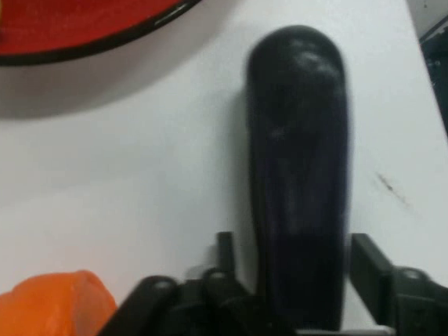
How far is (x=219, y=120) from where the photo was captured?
8.70 inches

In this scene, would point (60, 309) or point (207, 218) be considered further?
point (207, 218)

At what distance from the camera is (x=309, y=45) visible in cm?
18.0

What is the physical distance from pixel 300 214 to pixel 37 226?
0.118 metres

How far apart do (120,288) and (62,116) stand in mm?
83

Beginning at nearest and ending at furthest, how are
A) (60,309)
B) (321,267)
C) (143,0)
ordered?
(60,309) → (321,267) → (143,0)

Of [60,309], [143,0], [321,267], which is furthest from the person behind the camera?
[143,0]

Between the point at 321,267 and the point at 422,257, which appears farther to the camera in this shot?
the point at 422,257

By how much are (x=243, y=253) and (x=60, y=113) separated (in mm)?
106

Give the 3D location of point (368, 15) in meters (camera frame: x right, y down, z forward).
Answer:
(0.069, -0.073, 0.229)

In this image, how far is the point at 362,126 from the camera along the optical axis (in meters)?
0.223

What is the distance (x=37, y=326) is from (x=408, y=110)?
181mm

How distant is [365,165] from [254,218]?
0.060 m

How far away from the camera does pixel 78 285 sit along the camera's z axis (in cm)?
17.7

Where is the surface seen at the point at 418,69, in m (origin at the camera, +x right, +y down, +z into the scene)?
(0.091, -0.046, 0.227)

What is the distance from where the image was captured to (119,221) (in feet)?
0.704

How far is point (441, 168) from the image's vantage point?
0.730 ft

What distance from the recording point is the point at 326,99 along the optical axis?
17.8cm

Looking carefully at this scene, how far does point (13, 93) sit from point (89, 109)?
3.6 cm

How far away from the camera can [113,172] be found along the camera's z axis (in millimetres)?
217

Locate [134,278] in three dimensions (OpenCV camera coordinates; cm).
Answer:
(-4.0, 4.9, 21.1)

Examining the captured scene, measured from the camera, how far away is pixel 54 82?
221 millimetres

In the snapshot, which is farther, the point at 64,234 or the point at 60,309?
the point at 64,234
